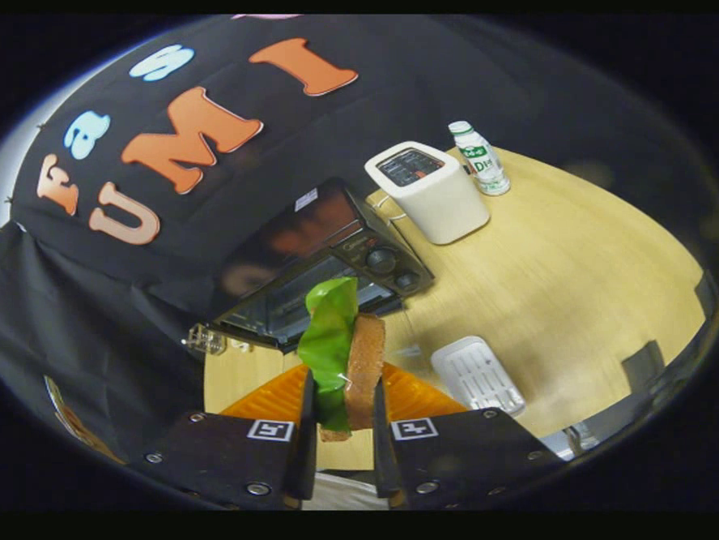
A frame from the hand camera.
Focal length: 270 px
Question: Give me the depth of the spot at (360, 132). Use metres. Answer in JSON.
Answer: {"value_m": 0.637}

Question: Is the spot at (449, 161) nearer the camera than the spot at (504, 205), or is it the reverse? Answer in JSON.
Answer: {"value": "spot at (449, 161)"}

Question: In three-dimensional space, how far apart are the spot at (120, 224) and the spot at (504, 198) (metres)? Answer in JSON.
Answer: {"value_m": 1.119}

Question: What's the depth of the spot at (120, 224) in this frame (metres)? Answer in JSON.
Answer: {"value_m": 0.629}

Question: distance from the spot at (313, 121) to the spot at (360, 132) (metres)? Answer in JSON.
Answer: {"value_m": 0.134}

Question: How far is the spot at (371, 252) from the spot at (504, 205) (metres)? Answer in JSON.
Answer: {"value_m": 0.278}

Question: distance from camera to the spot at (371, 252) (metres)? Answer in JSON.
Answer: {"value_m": 0.313}

